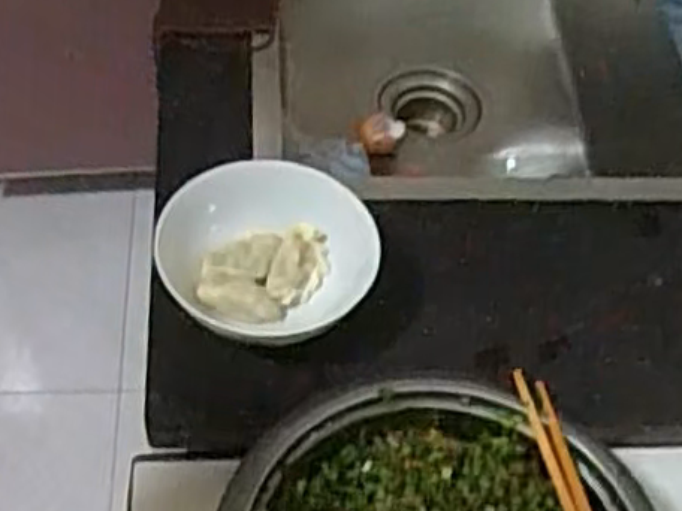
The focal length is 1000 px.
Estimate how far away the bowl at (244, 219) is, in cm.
69.2
